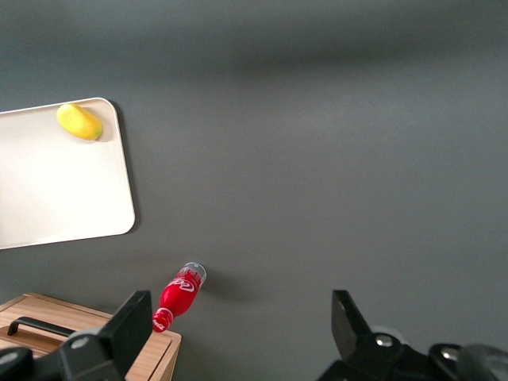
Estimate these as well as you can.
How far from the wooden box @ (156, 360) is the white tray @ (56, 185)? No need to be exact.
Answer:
about 15 in
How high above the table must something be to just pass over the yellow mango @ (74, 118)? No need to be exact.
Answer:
about 2 in
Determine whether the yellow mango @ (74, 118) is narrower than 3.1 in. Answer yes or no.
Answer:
yes
